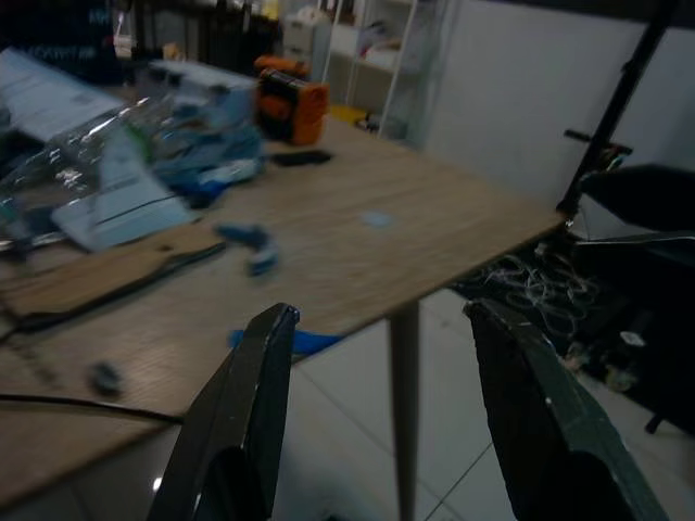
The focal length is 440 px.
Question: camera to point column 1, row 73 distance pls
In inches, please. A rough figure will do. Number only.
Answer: 16

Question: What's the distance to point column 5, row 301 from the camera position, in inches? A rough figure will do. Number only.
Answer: 9

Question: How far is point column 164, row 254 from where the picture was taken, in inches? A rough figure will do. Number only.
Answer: 12

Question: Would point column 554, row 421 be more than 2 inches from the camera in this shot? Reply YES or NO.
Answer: YES

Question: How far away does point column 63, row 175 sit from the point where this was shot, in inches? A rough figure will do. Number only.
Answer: 13

